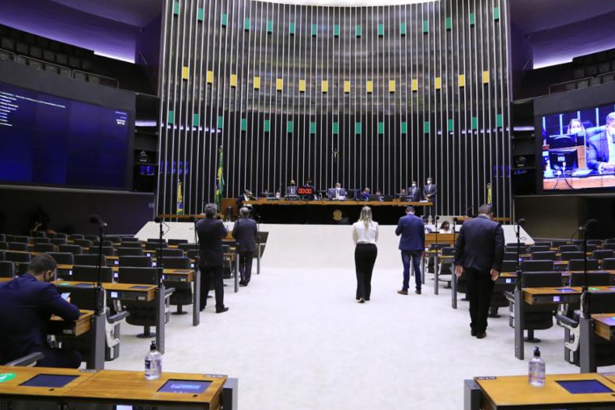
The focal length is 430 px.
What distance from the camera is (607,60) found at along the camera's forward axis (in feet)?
55.6

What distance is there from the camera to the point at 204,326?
17.3 feet

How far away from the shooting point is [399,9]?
18748mm

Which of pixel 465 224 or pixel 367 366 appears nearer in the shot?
pixel 367 366

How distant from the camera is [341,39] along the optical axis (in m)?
19.1

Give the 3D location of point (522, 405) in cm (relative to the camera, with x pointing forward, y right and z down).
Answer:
(156, 80, 75)

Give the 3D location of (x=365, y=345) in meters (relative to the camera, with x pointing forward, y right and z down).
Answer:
(4.39, 0.60, 1.44)

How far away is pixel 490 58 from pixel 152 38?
47.0 feet

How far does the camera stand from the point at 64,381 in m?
1.87

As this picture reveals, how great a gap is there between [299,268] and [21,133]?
9.05 metres

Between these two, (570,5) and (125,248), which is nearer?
(125,248)

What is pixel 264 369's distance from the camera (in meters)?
3.71

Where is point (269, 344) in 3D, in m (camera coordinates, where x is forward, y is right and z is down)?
(4.45, -0.38, 1.43)

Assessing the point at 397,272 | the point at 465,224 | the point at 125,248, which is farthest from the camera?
the point at 397,272

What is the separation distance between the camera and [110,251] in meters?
7.23

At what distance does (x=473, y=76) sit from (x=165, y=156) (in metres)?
12.9

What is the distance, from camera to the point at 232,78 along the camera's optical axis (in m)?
18.5

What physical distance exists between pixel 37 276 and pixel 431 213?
1559 centimetres

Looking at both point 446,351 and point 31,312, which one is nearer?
point 31,312

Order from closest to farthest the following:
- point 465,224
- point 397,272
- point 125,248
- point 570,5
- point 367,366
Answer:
point 367,366
point 465,224
point 125,248
point 397,272
point 570,5

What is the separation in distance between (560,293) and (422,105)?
51.3 feet

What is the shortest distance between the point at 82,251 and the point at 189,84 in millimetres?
12055

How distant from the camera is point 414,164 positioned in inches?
722
